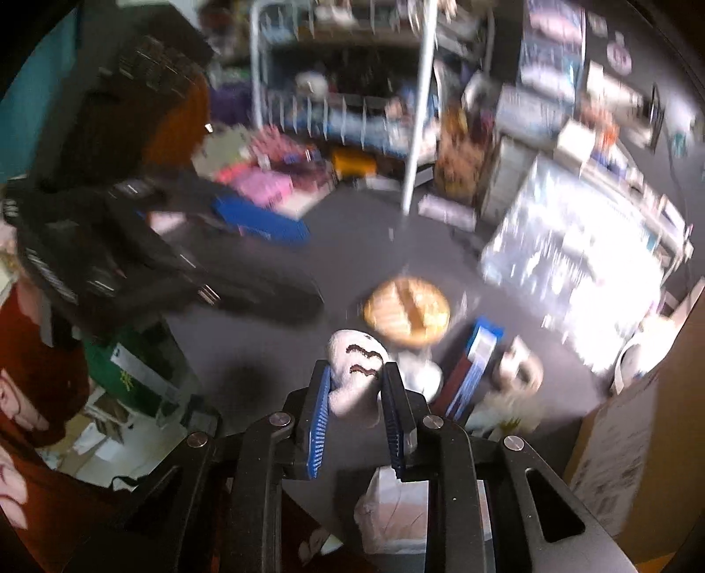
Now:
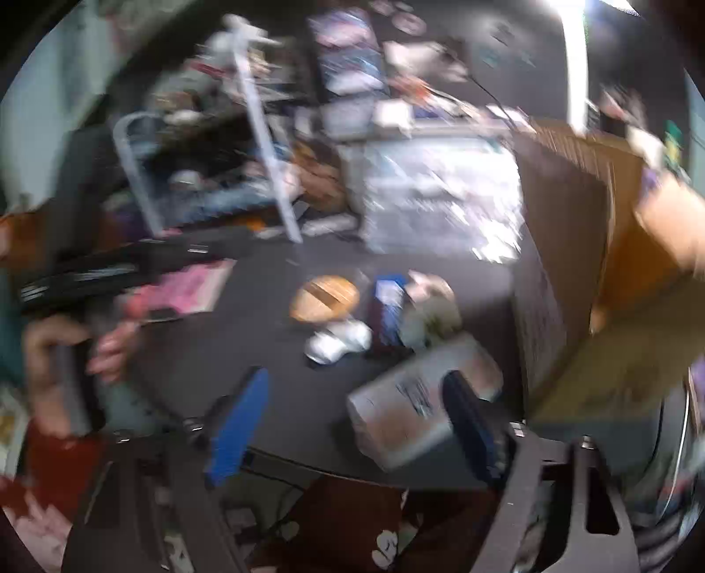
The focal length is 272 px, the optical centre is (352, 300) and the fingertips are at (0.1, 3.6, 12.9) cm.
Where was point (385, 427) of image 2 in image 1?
[396, 520]
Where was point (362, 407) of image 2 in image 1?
[387, 489]
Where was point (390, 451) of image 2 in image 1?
[383, 539]
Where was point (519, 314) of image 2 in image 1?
[585, 451]
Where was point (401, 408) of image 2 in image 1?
[418, 510]
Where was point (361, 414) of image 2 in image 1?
[381, 496]
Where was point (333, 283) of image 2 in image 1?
[429, 297]
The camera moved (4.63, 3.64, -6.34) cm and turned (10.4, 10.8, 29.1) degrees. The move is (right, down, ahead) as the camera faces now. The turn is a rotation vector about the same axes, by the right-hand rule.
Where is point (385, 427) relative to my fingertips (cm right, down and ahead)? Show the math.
Same point in image 1: (396, 520)
Lens distortion: too large to triangulate
Estimated depth ~ 16.8 cm
Right of the camera ~ 2.2 cm
Down from the camera ~ 8.5 cm
Offset = (right, down, depth) - fingertips = (2.2, 8.5, 16.8) - (0.1, 3.6, 12.9) = (2.1, 4.9, 3.9) cm
Is that point where the fingertips would close? no
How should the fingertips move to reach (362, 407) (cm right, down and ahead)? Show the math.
Same point in image 1: (387, 489)
Lens distortion: too large to triangulate
Estimated depth ~ 18.0 cm
Right of the camera ~ 0.8 cm
Down from the camera ~ 7.5 cm
Offset = (right, down, depth) - fingertips = (0.8, 7.5, 18.0) - (0.1, 3.6, 12.9) = (0.7, 3.9, 5.1) cm
Is that point where the fingertips would close? no
